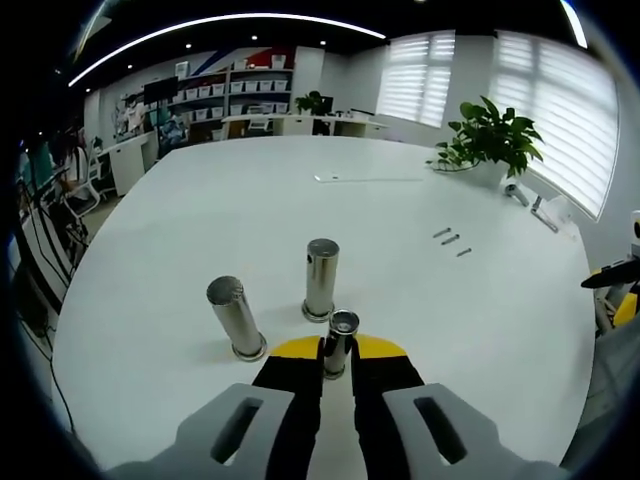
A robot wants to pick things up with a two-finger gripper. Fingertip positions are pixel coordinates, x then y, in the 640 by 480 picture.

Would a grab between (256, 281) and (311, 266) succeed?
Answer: No

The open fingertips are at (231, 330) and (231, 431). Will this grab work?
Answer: No

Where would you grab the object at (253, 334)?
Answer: [[206, 333], [268, 309]]

